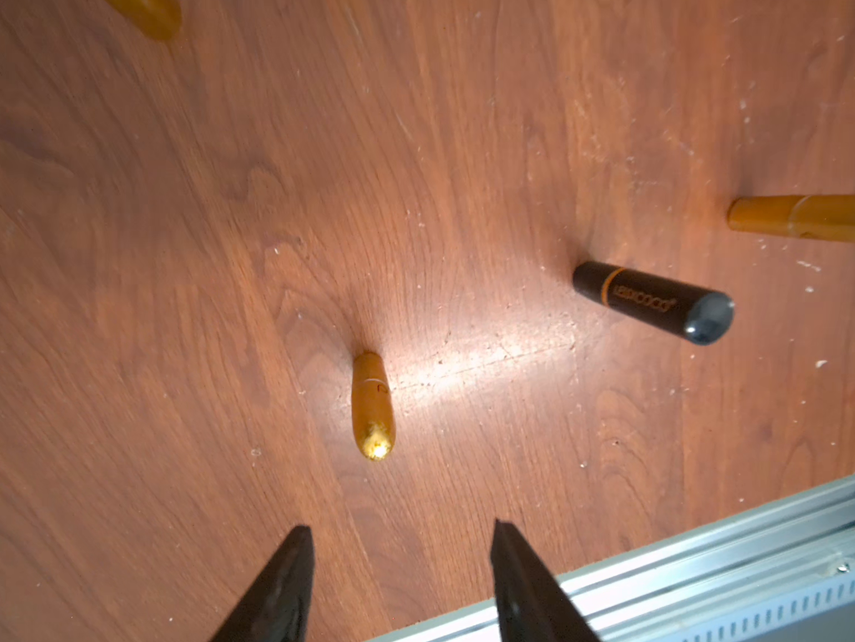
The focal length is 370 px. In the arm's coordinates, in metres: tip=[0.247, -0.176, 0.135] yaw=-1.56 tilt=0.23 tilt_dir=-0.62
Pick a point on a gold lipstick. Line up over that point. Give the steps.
Gold lipstick: pixel (371, 406)
Going straight down, the gripper lands at: (384, 399)
Offset right in the picture ≈ -0.006 m
Offset up in the picture ≈ -0.002 m
Picture right, in the arm's axes = (cos(yaw), sin(yaw)) = (cos(-1.56), sin(-1.56)) = (0.011, -1.000)
Picture up, in the arm's axes = (-sin(yaw), cos(yaw)) = (1.000, 0.011)
Move = offset right × picture right + offset up × picture up = -0.006 × (0.011, -1.000) + (-0.002) × (1.000, 0.011) = (-0.002, 0.006) m
New position = tip + move = (0.247, -0.176) + (-0.002, 0.006) = (0.245, -0.170) m
Distance to move = √((-0.002)² + 0.006²) = 0.006 m
Lined up before moving (within 0.02 m)? 0.006 < 0.02, so yes
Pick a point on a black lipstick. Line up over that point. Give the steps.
Black lipstick: pixel (654, 301)
Going straight down, the gripper lands at: (384, 399)
Offset right in the picture ≈ 0.113 m
Offset up in the picture ≈ 0.040 m
Picture right, in the arm's axes = (cos(yaw), sin(yaw)) = (cos(-1.56), sin(-1.56)) = (0.011, -1.000)
Picture up, in the arm's axes = (-sin(yaw), cos(yaw)) = (1.000, 0.011)
Move = offset right × picture right + offset up × picture up = 0.113 × (0.011, -1.000) + 0.040 × (1.000, 0.011) = (0.041, -0.113) m
New position = tip + move = (0.247, -0.176) + (0.041, -0.113) = (0.288, -0.289) m
Distance to move = √(0.041² + (-0.113)²) = 0.120 m
Lined up before moving (within 0.02 m)? 0.120 ≥ 0.02, so no
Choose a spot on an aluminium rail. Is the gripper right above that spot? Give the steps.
Aluminium rail: pixel (745, 535)
Going straight down, the gripper lands at: (384, 399)
Offset right in the picture ≈ 0.290 m
Offset up in the picture ≈ -0.159 m
Picture right, in the arm's axes = (cos(yaw), sin(yaw)) = (cos(-1.56), sin(-1.56)) = (0.011, -1.000)
Picture up, in the arm's axes = (-sin(yaw), cos(yaw)) = (1.000, 0.011)
Move = offset right × picture right + offset up × picture up = 0.290 × (0.011, -1.000) + (-0.159) × (1.000, 0.011) = (-0.156, -0.292) m
New position = tip + move = (0.247, -0.176) + (-0.156, -0.292) = (0.091, -0.468) m
Distance to move = √((-0.156)² + (-0.292)²) = 0.331 m
Lined up (within 0.02 m)? 0.331 ≥ 0.02, so no
